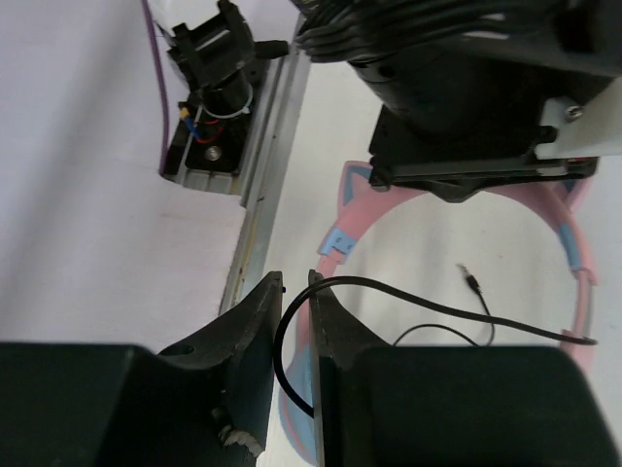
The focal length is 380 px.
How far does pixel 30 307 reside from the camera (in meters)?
0.425

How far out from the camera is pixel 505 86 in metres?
0.143

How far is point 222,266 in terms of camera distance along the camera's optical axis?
1.373 feet

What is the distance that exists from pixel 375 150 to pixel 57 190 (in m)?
0.451

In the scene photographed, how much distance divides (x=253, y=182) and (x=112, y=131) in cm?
20.9

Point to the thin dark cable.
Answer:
(389,289)

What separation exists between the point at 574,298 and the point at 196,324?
0.384 m

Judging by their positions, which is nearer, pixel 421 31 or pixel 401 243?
pixel 421 31

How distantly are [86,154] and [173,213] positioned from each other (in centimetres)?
16.1

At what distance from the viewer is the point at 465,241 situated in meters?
0.403

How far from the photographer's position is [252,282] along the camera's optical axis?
41.1 cm

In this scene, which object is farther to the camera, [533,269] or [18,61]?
[18,61]

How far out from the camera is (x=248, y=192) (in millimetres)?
459

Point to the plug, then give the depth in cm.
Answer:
[469,279], 38.7 cm

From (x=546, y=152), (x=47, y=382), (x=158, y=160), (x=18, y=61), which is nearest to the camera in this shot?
(x=47, y=382)

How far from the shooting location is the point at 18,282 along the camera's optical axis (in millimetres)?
438

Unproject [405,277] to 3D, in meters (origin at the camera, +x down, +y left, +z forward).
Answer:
(0.040, -0.098, 0.397)

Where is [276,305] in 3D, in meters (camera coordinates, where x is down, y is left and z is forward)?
(0.021, 0.011, 0.120)

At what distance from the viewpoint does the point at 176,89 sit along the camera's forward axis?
51.5 centimetres
